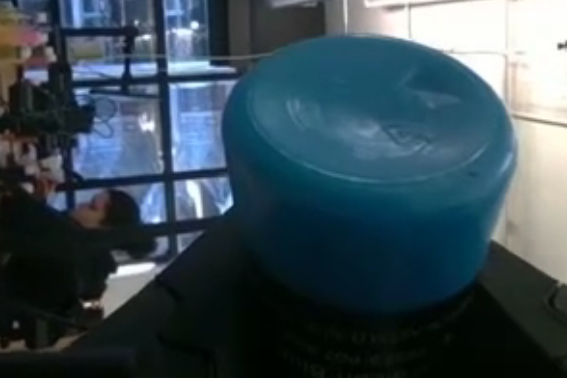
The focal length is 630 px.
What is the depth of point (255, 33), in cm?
417.8
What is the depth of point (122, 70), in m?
3.544
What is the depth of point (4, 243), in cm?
176.6
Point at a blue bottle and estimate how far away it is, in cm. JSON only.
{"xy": [369, 126], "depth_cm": 6.9}
